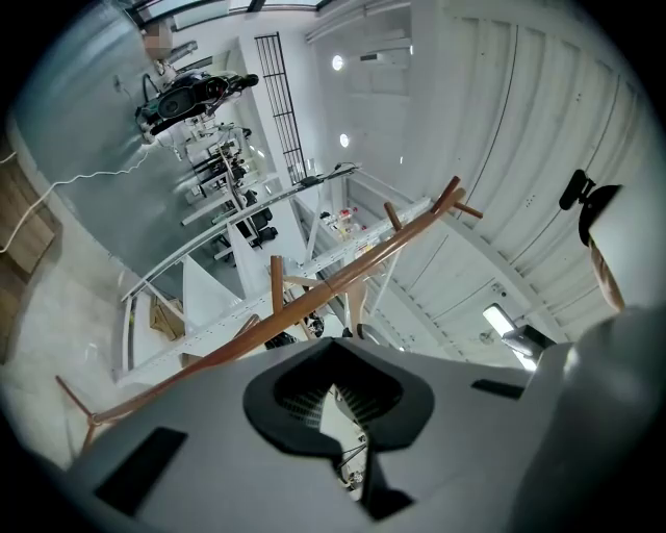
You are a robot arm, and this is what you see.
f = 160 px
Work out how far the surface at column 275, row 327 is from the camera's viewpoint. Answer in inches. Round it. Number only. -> 9
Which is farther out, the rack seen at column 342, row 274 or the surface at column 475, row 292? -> surface at column 475, row 292
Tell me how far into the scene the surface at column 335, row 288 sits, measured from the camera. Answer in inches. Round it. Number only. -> 10
